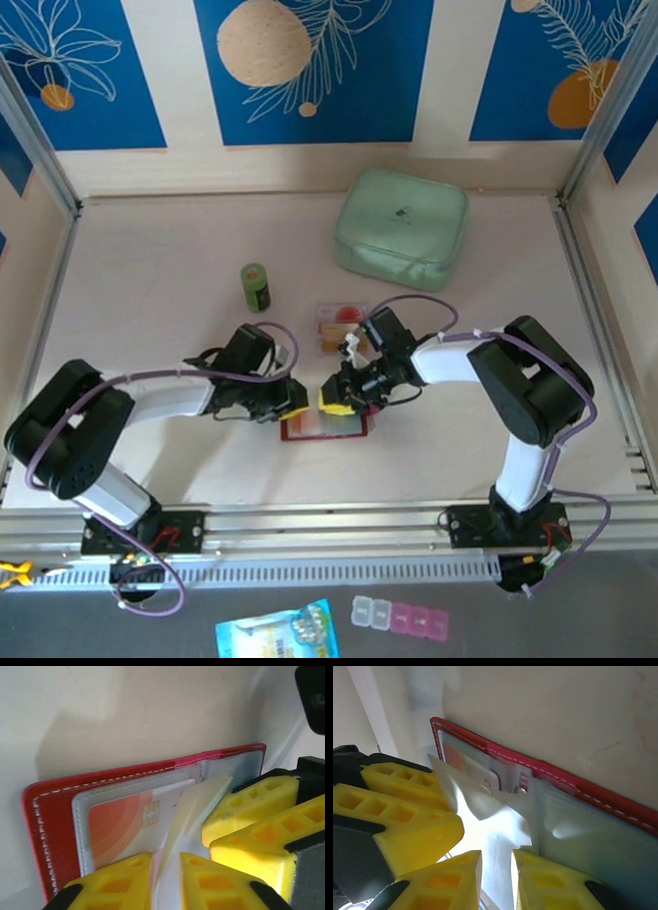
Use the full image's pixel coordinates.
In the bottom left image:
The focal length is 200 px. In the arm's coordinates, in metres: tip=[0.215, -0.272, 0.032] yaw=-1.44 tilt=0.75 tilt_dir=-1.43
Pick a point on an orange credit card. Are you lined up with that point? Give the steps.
Orange credit card: pixel (119, 818)
Going straight down, the gripper lands at: (155, 853)
Offset right in the picture ≈ -0.017 m
Offset up in the picture ≈ 0.027 m
Picture right, in the arm's axes = (cos(yaw), sin(yaw)) = (cos(-1.44), sin(-1.44)) = (0.130, -0.991)
Picture up, in the arm's axes = (-sin(yaw), cos(yaw)) = (0.991, 0.130)
Move = offset right × picture right + offset up × picture up = -0.017 × (0.130, -0.991) + 0.027 × (0.991, 0.130) = (0.025, 0.020) m
New position = tip + move = (0.215, -0.272) + (0.025, 0.020) = (0.240, -0.252) m
Distance to move = √(0.025² + 0.020²) = 0.032 m
Lined up (within 0.02 m)? 0.032 ≥ 0.02, so no
